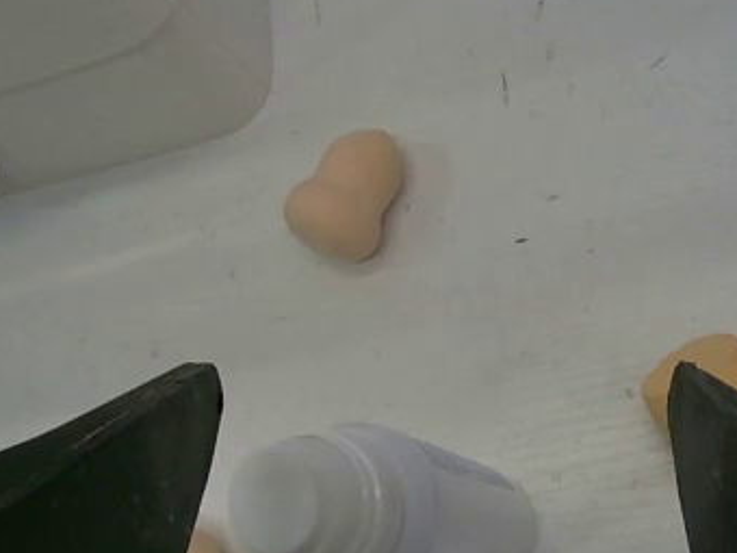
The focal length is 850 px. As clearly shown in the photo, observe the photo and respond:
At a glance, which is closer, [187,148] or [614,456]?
[614,456]

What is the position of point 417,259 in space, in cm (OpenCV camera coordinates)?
(2.0, -0.7, 34.7)

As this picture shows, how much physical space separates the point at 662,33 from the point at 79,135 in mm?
258

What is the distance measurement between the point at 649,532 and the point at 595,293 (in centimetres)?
8.9

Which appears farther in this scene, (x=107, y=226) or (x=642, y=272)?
(x=107, y=226)

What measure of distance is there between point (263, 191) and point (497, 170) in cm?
10.6

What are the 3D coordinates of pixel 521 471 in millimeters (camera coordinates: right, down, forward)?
(56, 71, 304)

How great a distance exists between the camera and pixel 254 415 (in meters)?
0.352

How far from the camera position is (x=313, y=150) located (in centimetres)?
38.3

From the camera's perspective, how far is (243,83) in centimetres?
38.6

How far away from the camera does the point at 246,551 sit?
0.171 m

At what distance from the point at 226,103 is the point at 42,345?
0.455ft

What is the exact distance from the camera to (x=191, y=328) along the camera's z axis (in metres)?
0.377

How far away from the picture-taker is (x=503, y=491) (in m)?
0.271

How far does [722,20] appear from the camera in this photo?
32.8cm

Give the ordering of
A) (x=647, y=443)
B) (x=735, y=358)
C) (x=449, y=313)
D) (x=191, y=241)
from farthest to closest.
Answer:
(x=191, y=241) > (x=449, y=313) > (x=647, y=443) > (x=735, y=358)

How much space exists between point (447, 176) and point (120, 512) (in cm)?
25.7

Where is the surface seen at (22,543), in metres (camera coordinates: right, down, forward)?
(-0.035, 0.028, 0.092)

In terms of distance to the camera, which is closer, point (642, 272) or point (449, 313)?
point (642, 272)

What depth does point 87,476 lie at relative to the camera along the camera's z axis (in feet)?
0.349

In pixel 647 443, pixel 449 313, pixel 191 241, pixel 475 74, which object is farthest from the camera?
pixel 191 241

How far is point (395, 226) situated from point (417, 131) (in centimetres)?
4.4

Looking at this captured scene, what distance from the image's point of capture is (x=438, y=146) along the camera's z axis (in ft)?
1.178
